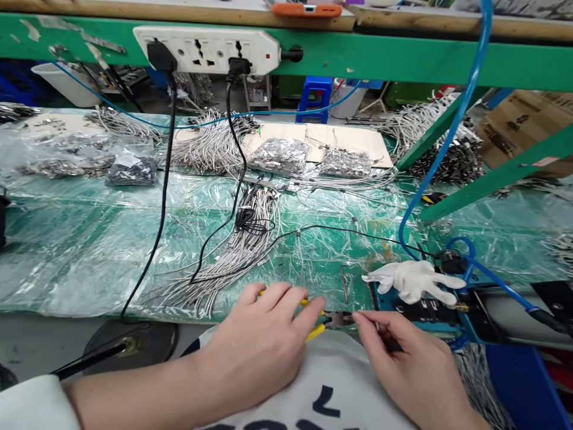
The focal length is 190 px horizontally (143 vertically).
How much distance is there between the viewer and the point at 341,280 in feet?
1.675

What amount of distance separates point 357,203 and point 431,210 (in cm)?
23.5

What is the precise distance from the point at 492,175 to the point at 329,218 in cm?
41.5

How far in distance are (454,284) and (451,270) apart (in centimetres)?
6.8

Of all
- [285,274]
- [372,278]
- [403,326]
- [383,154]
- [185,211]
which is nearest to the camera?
[403,326]

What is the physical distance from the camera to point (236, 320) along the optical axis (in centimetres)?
18.6

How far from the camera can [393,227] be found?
0.631 metres

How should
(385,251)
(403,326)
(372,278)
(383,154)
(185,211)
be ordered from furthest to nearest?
1. (383,154)
2. (185,211)
3. (385,251)
4. (372,278)
5. (403,326)

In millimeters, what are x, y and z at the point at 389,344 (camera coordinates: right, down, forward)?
(116, 193, 207)

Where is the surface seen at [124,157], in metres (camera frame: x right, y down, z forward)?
(-0.589, -0.278, 0.694)

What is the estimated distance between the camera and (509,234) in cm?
66.0

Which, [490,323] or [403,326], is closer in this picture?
[403,326]

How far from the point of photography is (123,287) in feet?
1.639

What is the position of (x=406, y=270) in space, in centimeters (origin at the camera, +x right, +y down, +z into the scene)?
(24.6, 15.0, 38.1)

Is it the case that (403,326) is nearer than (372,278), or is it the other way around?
(403,326)

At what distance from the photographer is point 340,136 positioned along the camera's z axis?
3.098 ft

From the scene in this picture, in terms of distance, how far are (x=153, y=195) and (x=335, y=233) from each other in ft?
2.214

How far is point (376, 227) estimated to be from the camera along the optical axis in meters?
0.628

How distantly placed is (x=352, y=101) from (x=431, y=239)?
2446 mm

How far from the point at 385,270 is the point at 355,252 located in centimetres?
13.8

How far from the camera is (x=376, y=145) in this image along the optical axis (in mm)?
903

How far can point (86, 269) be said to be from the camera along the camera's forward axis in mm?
531

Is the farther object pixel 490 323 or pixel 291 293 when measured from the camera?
pixel 490 323
